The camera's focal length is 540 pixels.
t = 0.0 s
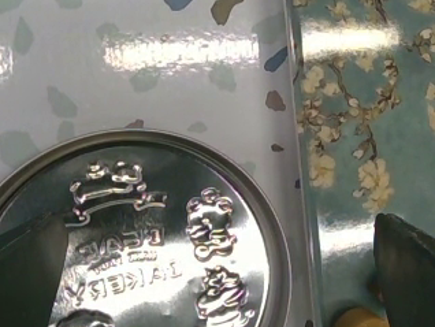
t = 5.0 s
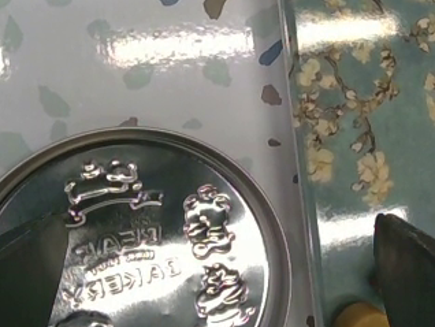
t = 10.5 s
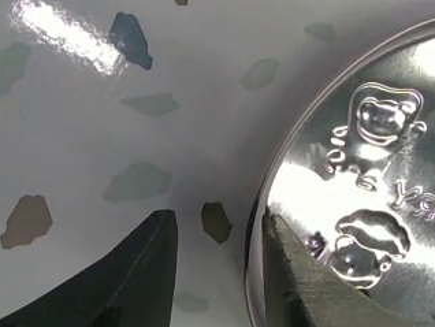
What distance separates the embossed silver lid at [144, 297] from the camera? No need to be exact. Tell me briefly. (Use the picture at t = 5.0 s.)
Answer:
Close to 0.24 m.
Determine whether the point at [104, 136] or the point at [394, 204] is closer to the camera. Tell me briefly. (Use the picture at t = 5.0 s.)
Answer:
the point at [104, 136]
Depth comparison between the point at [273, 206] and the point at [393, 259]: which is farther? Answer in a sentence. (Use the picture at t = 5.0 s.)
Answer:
The point at [273, 206] is deeper.
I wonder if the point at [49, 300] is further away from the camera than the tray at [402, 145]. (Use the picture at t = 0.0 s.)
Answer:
Nope.
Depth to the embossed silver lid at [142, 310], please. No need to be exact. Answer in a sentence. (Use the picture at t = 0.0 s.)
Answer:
The embossed silver lid at [142, 310] sits about 0.24 m away.
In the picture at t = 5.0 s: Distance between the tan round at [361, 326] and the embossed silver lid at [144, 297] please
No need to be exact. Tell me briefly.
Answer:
Best guess: 0.10 m.
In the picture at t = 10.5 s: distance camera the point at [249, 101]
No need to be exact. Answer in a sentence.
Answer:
The point at [249, 101] sits about 0.15 m away.
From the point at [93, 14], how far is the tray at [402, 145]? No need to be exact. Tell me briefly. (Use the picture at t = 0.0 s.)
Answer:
Roughly 0.16 m.
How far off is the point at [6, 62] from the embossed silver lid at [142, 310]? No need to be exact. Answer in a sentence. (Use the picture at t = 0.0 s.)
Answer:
It comes to 0.12 m.
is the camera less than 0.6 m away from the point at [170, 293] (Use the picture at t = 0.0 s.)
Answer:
Yep.
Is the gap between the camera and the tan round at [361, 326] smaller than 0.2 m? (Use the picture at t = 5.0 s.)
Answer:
Nope.
